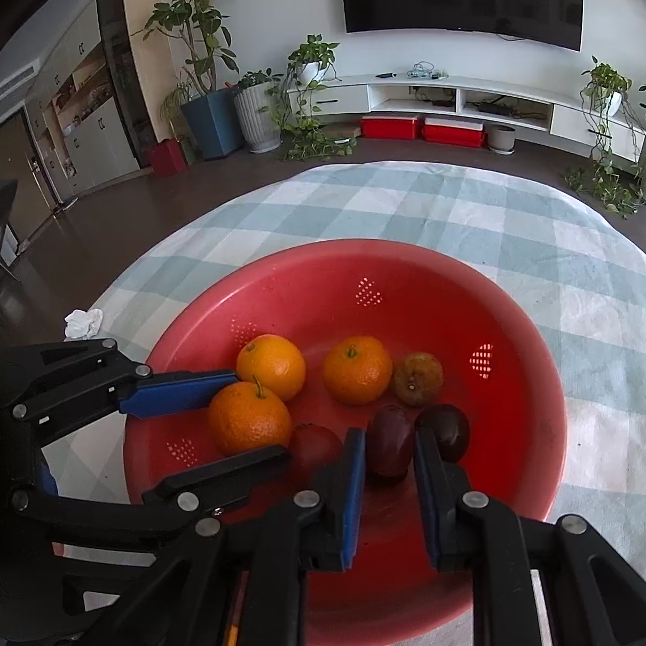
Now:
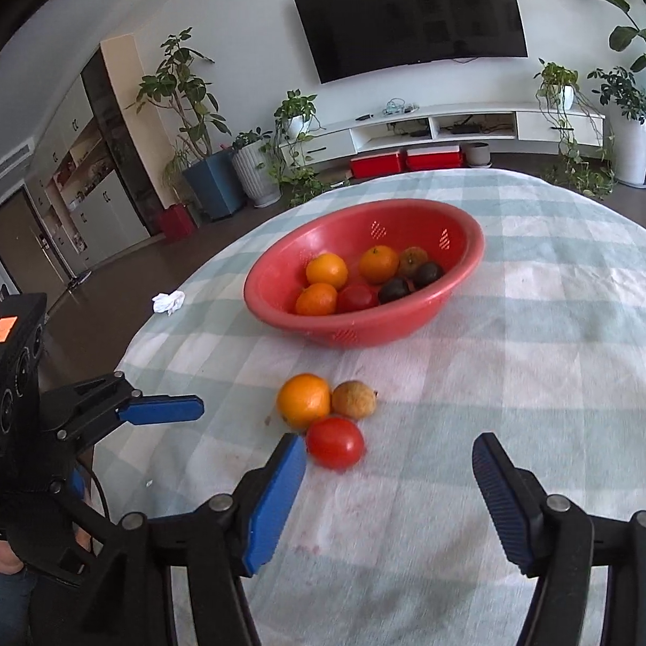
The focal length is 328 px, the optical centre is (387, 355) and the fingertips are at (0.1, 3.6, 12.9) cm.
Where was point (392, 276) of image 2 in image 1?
[378, 398]
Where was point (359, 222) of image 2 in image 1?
[338, 274]
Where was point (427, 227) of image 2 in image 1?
[452, 319]
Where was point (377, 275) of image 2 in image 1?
[353, 394]
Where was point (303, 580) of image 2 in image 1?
out of view
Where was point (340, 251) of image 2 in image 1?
[301, 320]
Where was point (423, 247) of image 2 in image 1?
[438, 358]
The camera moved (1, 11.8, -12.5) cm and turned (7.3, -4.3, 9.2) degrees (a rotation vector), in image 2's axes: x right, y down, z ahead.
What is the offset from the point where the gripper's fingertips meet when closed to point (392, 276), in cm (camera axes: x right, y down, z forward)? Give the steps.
In image 1: (378, 398)
Lens distortion: small
With the camera's turn undone = (378, 398) rotated by (-7.3, 4.3, -9.2) degrees = (413, 440)
Disparity in y = 440 - 276 = 164 px
Pixels from centre = 440 - 355 = 85 px
Depth = (focal length · move down - pixels from centre · move ahead) / disparity = (328 · 11.8 - 85 · (-12.5)) / 164 = (3870.4 - (-1062.5)) / 164 = 4932.9 / 164 = 30.1 cm
Right of the camera ≈ 0.4 cm
Down from the camera ≈ -7.4 cm
From the fingertips = (right, down, depth) - fingertips = (0.4, -7.4, 30.1) - (0.1, 3.6, 12.9) = (0.3, -11.0, 17.2) cm
Would the fingertips close on that exact spot? no
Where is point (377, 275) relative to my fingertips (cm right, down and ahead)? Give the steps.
In image 1: (353, 394)
Lens distortion: small
With the camera's turn undone = (353, 394) rotated by (-7.3, 4.3, -9.2) degrees = (387, 440)
Disparity in y = 440 - 275 = 165 px
Pixels from centre = 440 - 355 = 85 px
Depth = (focal length · move down - pixels from centre · move ahead) / disparity = (328 · 11.8 - 85 · (-12.5)) / 165 = (3870.4 - (-1062.5)) / 165 = 4932.9 / 165 = 29.9 cm
Right of the camera ≈ -0.9 cm
Down from the camera ≈ -7.5 cm
From the fingertips = (right, down, depth) - fingertips = (-0.9, -7.5, 29.9) - (0.1, 3.6, 12.9) = (-1.0, -11.1, 17.0) cm
Would the fingertips close on that exact spot? no
